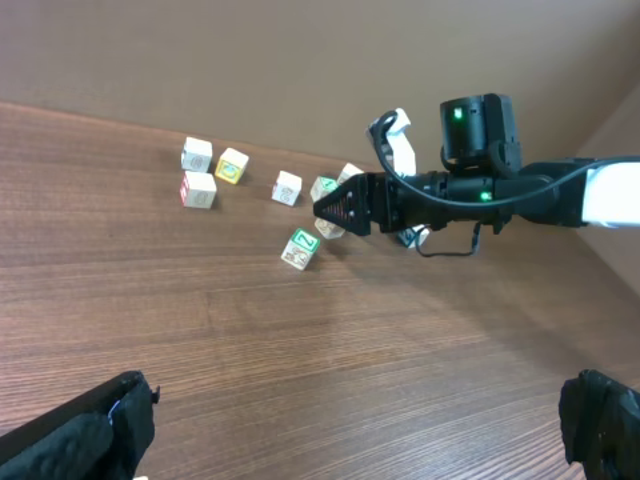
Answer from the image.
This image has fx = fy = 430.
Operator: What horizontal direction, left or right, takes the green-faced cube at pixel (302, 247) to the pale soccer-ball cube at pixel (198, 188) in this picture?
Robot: Left.
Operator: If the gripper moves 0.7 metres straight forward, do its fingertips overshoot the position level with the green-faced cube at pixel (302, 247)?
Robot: Yes.
